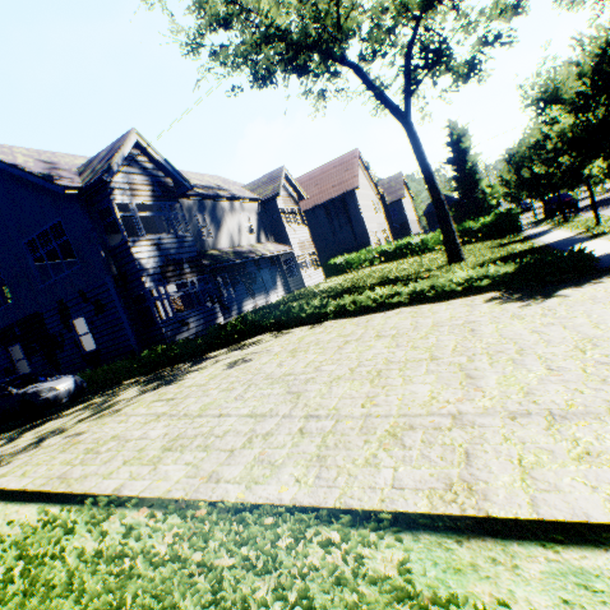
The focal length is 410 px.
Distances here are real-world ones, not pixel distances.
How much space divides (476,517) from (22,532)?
5105 mm

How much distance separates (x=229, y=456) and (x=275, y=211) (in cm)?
3023

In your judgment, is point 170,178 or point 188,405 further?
point 170,178

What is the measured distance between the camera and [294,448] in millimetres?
4977

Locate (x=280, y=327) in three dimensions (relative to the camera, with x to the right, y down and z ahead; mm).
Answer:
(-976, 864, 15016)

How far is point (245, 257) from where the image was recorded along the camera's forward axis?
22.7m

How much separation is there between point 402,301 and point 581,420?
9.06 meters

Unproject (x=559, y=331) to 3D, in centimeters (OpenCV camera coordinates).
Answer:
(420, 47, 722)

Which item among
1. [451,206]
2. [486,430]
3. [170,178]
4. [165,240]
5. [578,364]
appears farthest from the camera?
[451,206]

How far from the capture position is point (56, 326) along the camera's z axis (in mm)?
16903

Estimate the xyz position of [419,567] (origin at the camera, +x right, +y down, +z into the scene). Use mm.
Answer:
(830, 1934, 2952)

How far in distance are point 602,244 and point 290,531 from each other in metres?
15.5

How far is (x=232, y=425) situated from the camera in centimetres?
623

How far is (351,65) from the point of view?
71.1ft

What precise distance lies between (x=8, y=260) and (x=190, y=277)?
815cm

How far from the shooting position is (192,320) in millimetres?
17188

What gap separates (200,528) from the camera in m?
3.79

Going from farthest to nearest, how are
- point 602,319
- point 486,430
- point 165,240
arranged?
point 165,240 → point 602,319 → point 486,430

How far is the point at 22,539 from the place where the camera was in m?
4.43

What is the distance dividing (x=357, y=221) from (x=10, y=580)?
127 ft

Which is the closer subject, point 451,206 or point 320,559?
point 320,559

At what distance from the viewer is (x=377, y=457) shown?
4347mm

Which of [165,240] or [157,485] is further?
[165,240]
